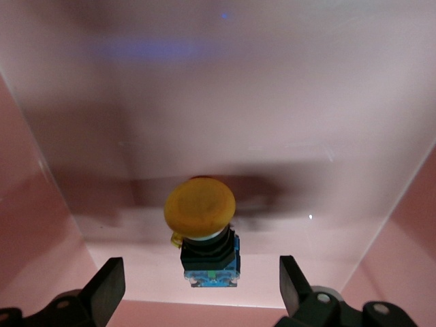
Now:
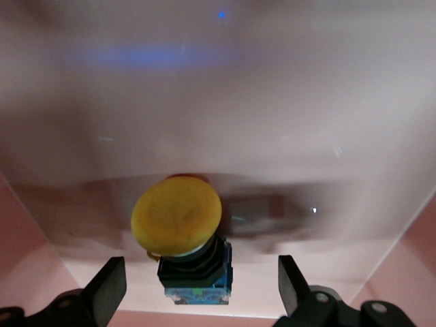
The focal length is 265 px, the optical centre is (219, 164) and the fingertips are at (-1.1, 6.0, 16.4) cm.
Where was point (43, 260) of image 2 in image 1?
[69, 245]
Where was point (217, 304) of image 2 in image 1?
[227, 286]
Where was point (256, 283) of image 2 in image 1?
[260, 272]
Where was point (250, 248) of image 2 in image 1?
[255, 240]
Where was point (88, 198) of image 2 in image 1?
[120, 193]
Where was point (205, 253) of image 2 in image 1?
[221, 239]
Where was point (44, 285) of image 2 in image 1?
[66, 270]
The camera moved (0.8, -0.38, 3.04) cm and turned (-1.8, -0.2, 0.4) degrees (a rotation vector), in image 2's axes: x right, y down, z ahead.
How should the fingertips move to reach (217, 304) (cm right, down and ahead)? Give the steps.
In image 1: (227, 286)
Lens distortion: small
Without the rotation = (227, 286) rotated by (1.8, 0.2, -0.4) degrees = (229, 276)
Disparity in y = 276 - 304 = -28 px
Pixels from centre = 276 - 164 = 112 px
Depth = (focal length * move down - pixels from centre * move ahead) / disparity = (265 * (-0.38) - 112 * 3.04) / (-28) = (-100.7 - 340.48) / (-28) = -441.18 / (-28) = 15.8 cm
Right of the camera = (x - centre x) * depth / focal length = (217 - 219) * 15.8 / 265 = -0.1 cm
Down from the camera = (y - centre y) * depth / focal length = (304 - 164) * 15.8 / 265 = 8.3 cm
From the fingertips = (right, down, depth) - fingertips = (-0.1, 8.3, 15.8) - (-1.1, 6.0, 16.4) = (1.0, 2.3, -0.6) cm
Between the fingers? no
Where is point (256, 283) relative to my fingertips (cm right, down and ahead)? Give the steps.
In image 1: (260, 272)
Lens distortion: small
Without the rotation = (260, 272) rotated by (1.8, 0.2, -0.4) degrees = (261, 262)
Disparity in y = 262 - 283 = -21 px
Pixels from centre = 262 - 164 = 98 px
Depth = (focal length * move down - pixels from centre * move ahead) / disparity = (265 * (-0.38) - 98 * 3.04) / (-21) = (-100.7 - 297.92) / (-21) = -398.62 / (-21) = 19.0 cm
Right of the camera = (x - centre x) * depth / focal length = (256 - 219) * 19.0 / 265 = 2.7 cm
Down from the camera = (y - centre y) * depth / focal length = (283 - 164) * 19.0 / 265 = 8.5 cm
From the fingertips = (right, down, depth) - fingertips = (2.7, 8.5, 19.0) - (-1.1, 6.0, 16.4) = (3.8, 2.5, 2.6) cm
Between the fingers? no
